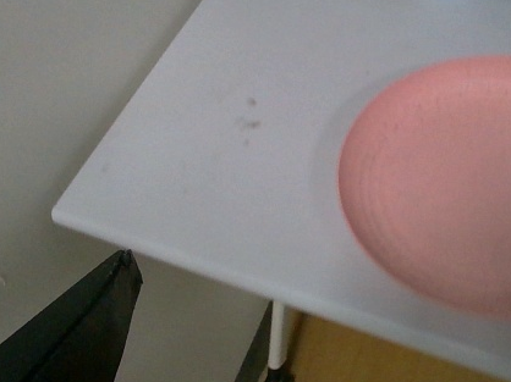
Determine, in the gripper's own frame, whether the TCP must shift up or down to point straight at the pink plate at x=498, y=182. Down.
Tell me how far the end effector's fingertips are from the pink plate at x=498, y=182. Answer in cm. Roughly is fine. Roughly 32 cm.
